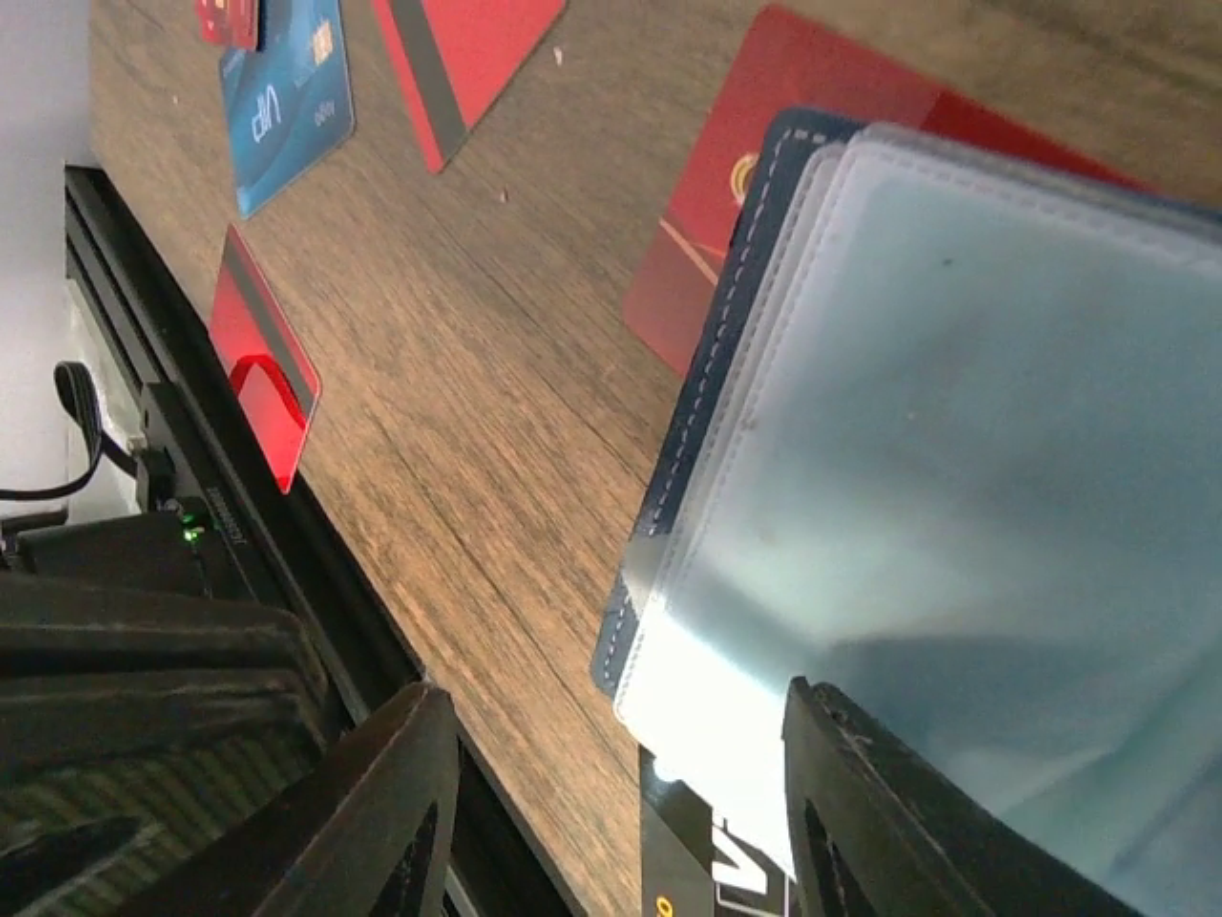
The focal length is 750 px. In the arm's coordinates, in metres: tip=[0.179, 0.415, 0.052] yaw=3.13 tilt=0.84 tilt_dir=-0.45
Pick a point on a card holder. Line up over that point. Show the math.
Card holder: at (936, 501)
Going straight down, the gripper lands at: (710, 685)
Offset right in the image ~ 0.031 m
Offset up in the image ~ 0.030 m
Image right, in the arm's axes = (cos(yaw), sin(yaw)) = (cos(3.13), sin(3.13)) = (-1.000, 0.012)
Image up, in the arm's axes = (-sin(yaw), cos(yaw)) = (-0.012, -1.000)
Move = offset right * image right + offset up * image up = 0.031 * (-1.000, 0.012) + 0.030 * (-0.012, -1.000) = (-0.031, -0.030) m
Goal = tip + move = (0.179, 0.415) + (-0.031, -0.030) = (0.148, 0.385) m
Distance to move = sqrt((-0.031)**2 + (-0.030)**2) = 0.043 m
Lined up before moving (within 0.02 m)? 0.043 >= 0.02, so no
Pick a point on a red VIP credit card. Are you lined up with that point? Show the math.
Red VIP credit card: at (795, 62)
Going straight down, the gripper lands at: (710, 685)
Offset right in the image ~ 0.003 m
Offset up in the image ~ 0.088 m
Image right, in the arm's axes = (cos(yaw), sin(yaw)) = (cos(3.13), sin(3.13)) = (-1.000, 0.012)
Image up, in the arm's axes = (-sin(yaw), cos(yaw)) = (-0.012, -1.000)
Move = offset right * image right + offset up * image up = 0.003 * (-1.000, 0.012) + 0.088 * (-0.012, -1.000) = (-0.004, -0.088) m
Goal = tip + move = (0.179, 0.415) + (-0.004, -0.088) = (0.175, 0.327) m
Distance to move = sqrt((-0.004)**2 + (-0.088)**2) = 0.088 m
Lined up (within 0.02 m)? 0.088 >= 0.02, so no
